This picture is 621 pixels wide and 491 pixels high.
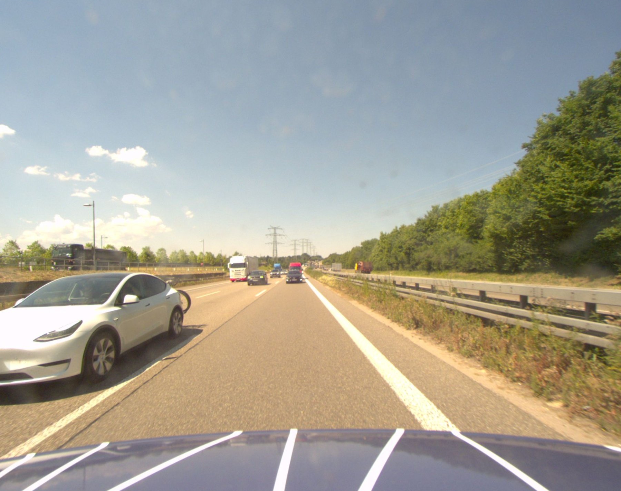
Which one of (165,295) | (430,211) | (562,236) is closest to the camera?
(165,295)

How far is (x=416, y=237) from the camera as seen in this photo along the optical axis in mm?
74964

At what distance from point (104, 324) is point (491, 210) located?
4728 cm

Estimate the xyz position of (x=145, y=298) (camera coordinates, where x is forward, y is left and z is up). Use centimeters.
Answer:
(622, 341, -111)

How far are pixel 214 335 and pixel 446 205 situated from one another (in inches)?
2853

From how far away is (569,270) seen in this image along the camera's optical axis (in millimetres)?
32379

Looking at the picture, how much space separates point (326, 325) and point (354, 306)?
480 centimetres

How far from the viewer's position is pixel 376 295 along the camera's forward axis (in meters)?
13.9

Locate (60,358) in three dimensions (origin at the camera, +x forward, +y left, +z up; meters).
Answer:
(3.76, 3.23, -1.45)

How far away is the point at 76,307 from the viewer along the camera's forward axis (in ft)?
17.1

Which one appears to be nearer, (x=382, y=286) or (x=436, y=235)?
(x=382, y=286)

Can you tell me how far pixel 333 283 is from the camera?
2688 centimetres

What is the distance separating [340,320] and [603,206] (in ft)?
93.3

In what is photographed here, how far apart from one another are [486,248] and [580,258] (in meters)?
15.2

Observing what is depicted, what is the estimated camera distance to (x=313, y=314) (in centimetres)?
1116

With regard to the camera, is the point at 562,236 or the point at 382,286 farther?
the point at 562,236

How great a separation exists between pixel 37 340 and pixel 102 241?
2213 inches

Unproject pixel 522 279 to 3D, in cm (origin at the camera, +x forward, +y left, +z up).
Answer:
(3666, -2376, -406)

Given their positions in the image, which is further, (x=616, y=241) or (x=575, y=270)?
(x=575, y=270)

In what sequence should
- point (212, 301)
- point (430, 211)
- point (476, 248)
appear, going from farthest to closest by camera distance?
point (430, 211)
point (476, 248)
point (212, 301)

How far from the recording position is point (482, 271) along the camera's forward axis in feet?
153

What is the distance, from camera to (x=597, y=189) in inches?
1047

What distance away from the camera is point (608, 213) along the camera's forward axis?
2665 cm
